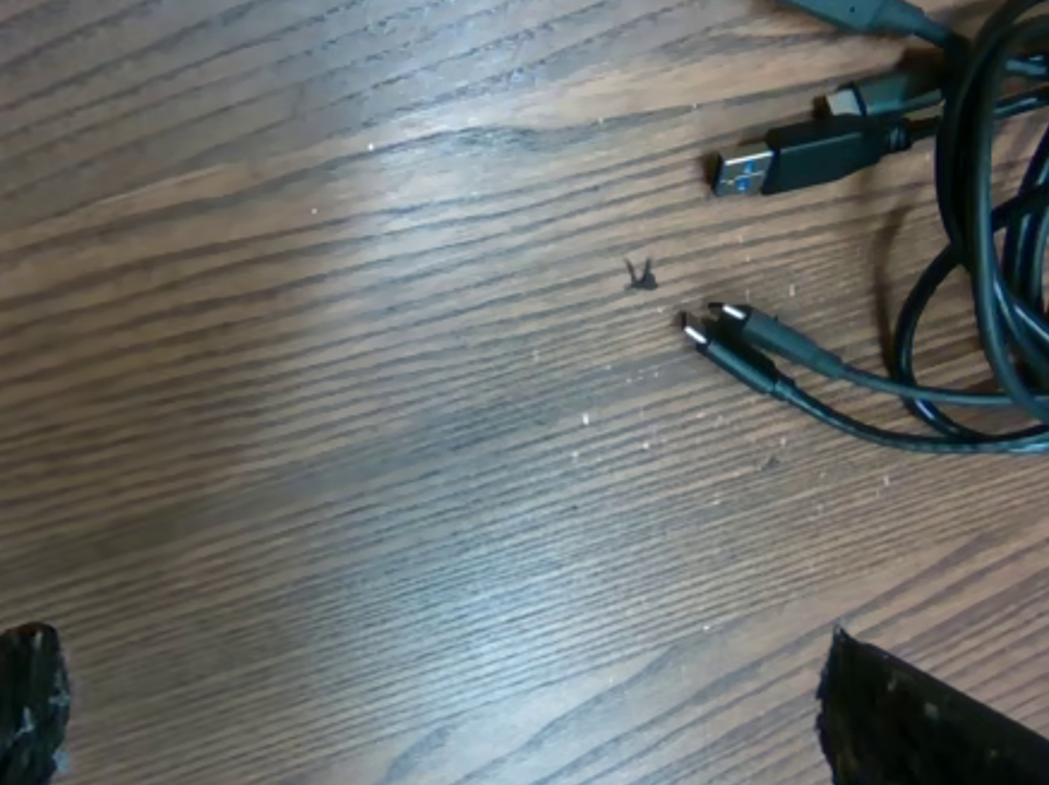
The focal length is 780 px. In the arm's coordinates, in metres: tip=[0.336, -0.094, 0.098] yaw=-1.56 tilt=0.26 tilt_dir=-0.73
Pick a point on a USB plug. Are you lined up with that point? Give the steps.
USB plug: at (778, 162)
Going straight down, the gripper lands at: (378, 420)
Error right in the picture ~ 0.095 m
Error up in the picture ~ 0.064 m
Picture right, in the arm's axes = (cos(yaw), sin(yaw)) = (cos(-1.56), sin(-1.56)) = (0.011, -1.000)
Picture up, in the arm's axes = (-sin(yaw), cos(yaw)) = (1.000, 0.011)
Move = error right * picture right + error up * picture up = 0.095 * (0.011, -1.000) + 0.064 * (1.000, 0.011) = (0.065, -0.094) m
Target = tip + move = (0.336, -0.094) + (0.065, -0.094) = (0.401, -0.188) m
Distance to move = sqrt(0.065**2 + (-0.094)**2) = 0.114 m
Lined up (within 0.02 m)? 0.114 >= 0.02, so no
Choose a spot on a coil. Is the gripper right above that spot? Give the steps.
Coil: at (1030, 231)
Going straight down, the gripper lands at: (378, 420)
Error right in the picture ~ 0.159 m
Error up in the picture ~ 0.048 m
Picture right, in the arm's axes = (cos(yaw), sin(yaw)) = (cos(-1.56), sin(-1.56)) = (0.011, -1.000)
Picture up, in the arm's axes = (-sin(yaw), cos(yaw)) = (1.000, 0.011)
Move = error right * picture right + error up * picture up = 0.159 * (0.011, -1.000) + 0.048 * (1.000, 0.011) = (0.050, -0.158) m
Target = tip + move = (0.336, -0.094) + (0.050, -0.158) = (0.386, -0.252) m
Distance to move = sqrt(0.050**2 + (-0.158)**2) = 0.166 m
Lined up (within 0.02 m)? 0.166 >= 0.02, so no
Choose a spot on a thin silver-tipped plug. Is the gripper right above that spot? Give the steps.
Thin silver-tipped plug: at (733, 351)
Going straight down, the gripper lands at: (378, 420)
Error right in the picture ~ 0.089 m
Error up in the picture ~ 0.017 m
Picture right, in the arm's axes = (cos(yaw), sin(yaw)) = (cos(-1.56), sin(-1.56)) = (0.011, -1.000)
Picture up, in the arm's axes = (-sin(yaw), cos(yaw)) = (1.000, 0.011)
Move = error right * picture right + error up * picture up = 0.089 * (0.011, -1.000) + 0.017 * (1.000, 0.011) = (0.018, -0.089) m
Target = tip + move = (0.336, -0.094) + (0.018, -0.089) = (0.354, -0.183) m
Distance to move = sqrt(0.018**2 + (-0.089)**2) = 0.091 m
Lined up (within 0.02 m)? 0.091 >= 0.02, so no
